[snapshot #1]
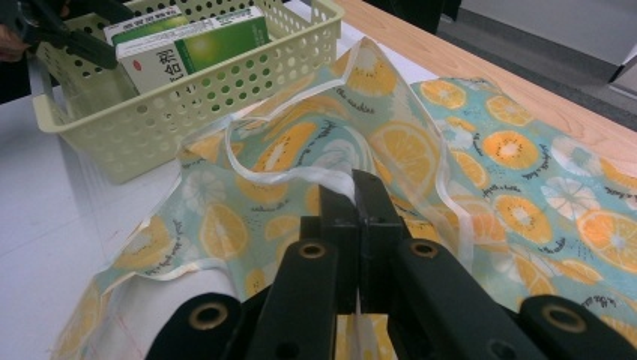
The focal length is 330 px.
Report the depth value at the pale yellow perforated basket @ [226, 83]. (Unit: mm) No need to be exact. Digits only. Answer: 313
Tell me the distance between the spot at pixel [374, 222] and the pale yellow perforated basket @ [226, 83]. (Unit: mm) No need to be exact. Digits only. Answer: 277
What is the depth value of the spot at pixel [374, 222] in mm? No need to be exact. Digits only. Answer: 78
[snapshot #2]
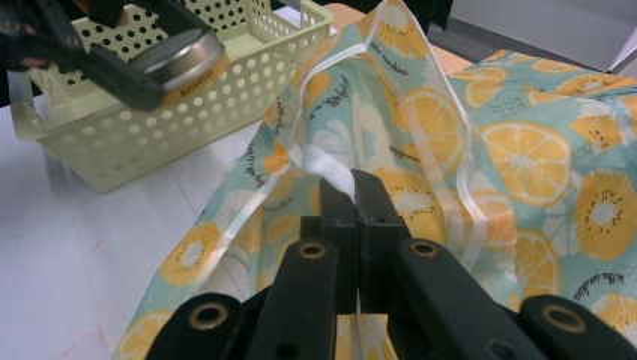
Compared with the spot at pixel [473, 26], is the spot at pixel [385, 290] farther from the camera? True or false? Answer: False.
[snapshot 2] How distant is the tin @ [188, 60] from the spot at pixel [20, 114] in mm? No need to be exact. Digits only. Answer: 180
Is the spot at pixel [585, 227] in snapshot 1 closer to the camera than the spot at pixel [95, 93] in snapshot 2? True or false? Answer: True.
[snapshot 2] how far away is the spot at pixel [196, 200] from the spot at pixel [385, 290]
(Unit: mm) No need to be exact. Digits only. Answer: 248
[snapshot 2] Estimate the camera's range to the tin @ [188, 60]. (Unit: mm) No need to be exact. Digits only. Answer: 186
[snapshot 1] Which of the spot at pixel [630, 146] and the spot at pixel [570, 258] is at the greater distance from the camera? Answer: spot at pixel [630, 146]
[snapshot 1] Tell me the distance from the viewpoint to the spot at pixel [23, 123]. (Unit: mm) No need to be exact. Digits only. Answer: 394
